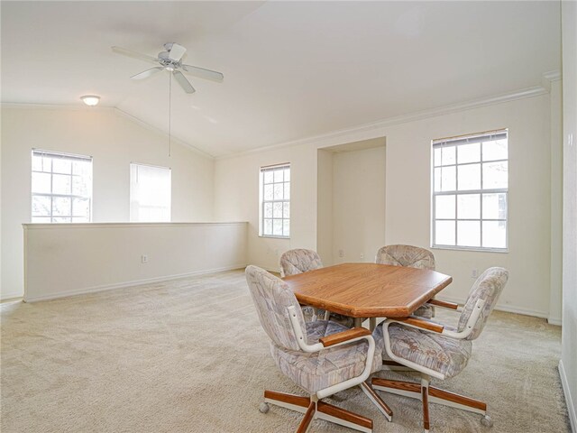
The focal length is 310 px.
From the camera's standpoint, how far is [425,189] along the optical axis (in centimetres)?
423

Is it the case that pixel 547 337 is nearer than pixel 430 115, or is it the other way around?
pixel 547 337

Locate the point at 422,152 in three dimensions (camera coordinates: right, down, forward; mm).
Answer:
(1843, -875, 4262)

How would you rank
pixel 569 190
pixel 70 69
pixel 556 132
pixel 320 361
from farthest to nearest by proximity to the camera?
pixel 70 69 > pixel 556 132 > pixel 569 190 > pixel 320 361

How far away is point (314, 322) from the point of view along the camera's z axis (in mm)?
1991

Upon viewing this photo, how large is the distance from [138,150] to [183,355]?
487 cm

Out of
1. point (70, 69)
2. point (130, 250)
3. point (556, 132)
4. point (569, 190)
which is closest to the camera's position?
point (569, 190)

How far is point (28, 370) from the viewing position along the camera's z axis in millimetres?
2242

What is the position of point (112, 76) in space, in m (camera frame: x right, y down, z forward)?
(-2.40, -1.91, 4.22)

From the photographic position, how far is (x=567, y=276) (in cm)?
200

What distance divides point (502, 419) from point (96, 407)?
7.67 feet

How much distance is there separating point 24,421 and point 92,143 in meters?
4.98

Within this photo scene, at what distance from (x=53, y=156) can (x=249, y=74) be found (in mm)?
3685

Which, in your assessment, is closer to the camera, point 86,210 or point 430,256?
point 430,256

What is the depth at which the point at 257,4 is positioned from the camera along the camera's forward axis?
2.89m

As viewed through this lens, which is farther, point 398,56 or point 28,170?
point 28,170

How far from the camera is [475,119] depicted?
3861 mm

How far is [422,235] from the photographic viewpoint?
167 inches

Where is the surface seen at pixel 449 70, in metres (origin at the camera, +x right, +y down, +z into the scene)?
(1.77, -1.60, 3.40)

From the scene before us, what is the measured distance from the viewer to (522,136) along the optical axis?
3.54 m

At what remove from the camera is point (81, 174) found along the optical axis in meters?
5.46

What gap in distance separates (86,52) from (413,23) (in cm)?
347

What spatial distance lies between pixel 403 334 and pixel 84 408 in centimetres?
190
